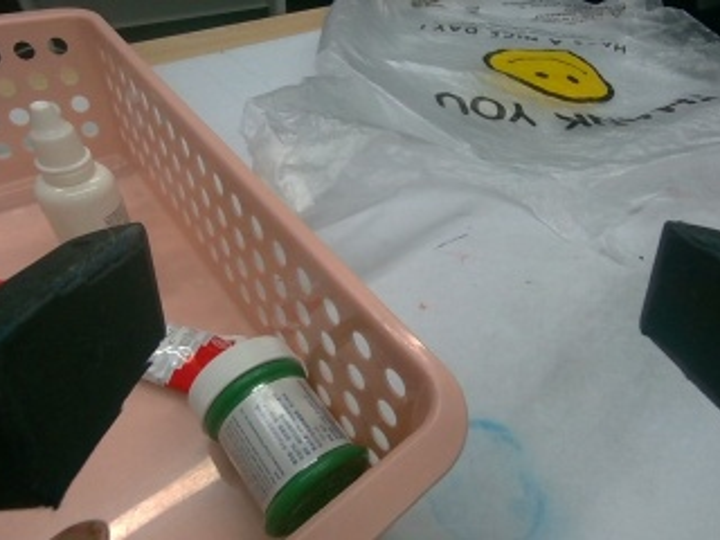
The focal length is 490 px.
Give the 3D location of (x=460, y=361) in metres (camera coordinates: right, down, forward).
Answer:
(0.046, 0.042, 0.222)

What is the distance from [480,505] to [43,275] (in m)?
0.166

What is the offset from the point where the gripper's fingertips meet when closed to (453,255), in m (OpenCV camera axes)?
(0.043, -0.004, 0.161)

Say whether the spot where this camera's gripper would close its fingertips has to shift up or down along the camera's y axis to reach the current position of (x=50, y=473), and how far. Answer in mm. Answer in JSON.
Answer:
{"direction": "down", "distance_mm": 29}

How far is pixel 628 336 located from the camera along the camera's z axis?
9.30 inches

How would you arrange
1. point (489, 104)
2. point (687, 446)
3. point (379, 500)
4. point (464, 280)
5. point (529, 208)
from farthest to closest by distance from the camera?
point (489, 104)
point (529, 208)
point (464, 280)
point (687, 446)
point (379, 500)

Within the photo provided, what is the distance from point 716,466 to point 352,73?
346mm

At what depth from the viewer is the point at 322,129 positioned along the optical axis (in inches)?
13.58

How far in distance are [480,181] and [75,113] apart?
0.244 meters

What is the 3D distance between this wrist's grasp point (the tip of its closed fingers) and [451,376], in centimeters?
3.5

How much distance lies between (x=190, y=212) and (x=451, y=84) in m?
0.257

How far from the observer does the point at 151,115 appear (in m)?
0.228

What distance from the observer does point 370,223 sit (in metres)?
0.283

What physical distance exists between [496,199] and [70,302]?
27.3 cm

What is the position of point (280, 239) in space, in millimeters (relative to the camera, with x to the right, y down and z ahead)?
(-26, -10, 159)

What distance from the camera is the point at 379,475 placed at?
0.101m

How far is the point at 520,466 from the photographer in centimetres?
18.9

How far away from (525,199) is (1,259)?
290 mm

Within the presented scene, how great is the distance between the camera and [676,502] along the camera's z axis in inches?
7.18

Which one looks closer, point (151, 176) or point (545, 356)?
point (545, 356)

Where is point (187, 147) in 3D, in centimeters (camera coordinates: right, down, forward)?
(-6.9, -5.0, 20.0)

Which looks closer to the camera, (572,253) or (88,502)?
(88,502)

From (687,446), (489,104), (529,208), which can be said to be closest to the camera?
(687,446)

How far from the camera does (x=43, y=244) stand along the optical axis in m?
0.255

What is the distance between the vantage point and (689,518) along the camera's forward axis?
0.585 feet

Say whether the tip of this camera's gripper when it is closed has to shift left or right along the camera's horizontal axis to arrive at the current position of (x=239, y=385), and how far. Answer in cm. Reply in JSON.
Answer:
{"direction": "left", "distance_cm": 4.8}

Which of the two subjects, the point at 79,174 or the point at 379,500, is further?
the point at 79,174
